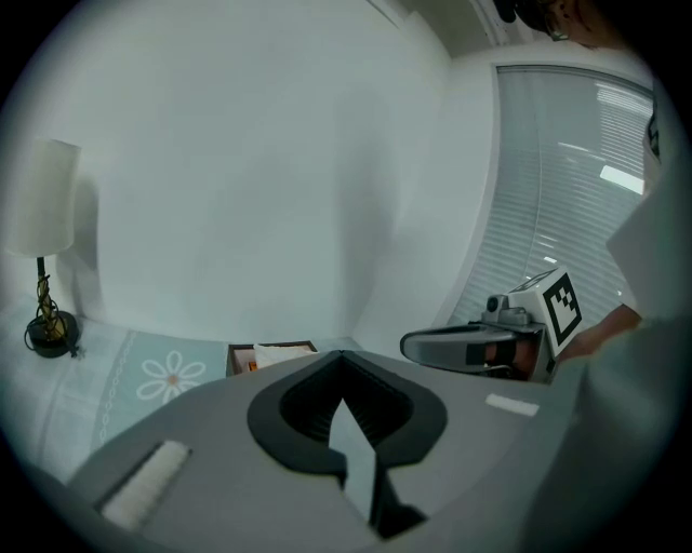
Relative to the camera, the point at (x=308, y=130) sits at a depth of 32 cm.
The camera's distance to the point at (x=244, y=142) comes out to 26 cm.
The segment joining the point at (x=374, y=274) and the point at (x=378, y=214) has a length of 24 cm.
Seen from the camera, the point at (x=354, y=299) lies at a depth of 63 cm.
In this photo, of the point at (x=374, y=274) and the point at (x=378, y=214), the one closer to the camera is the point at (x=378, y=214).
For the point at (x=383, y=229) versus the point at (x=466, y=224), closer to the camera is the point at (x=466, y=224).
